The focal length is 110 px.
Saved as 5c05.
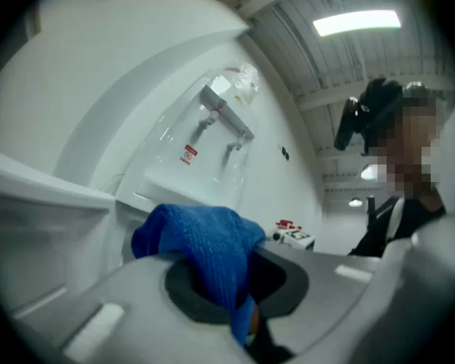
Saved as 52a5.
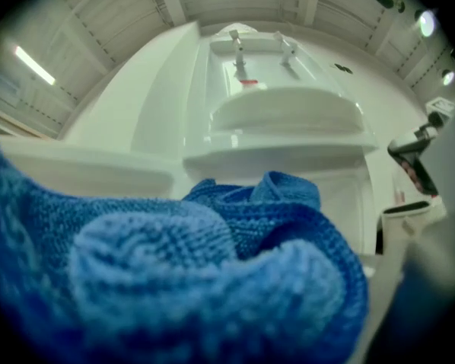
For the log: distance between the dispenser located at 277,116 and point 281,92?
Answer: 2.5 cm
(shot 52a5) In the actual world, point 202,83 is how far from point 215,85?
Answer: 2.4 cm
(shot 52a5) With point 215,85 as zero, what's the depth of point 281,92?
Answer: -7.0 cm
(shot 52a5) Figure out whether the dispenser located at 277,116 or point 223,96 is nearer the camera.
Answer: the dispenser located at 277,116
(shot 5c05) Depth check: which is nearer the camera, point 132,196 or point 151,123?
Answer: point 132,196
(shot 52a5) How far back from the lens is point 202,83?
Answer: 14.5 cm
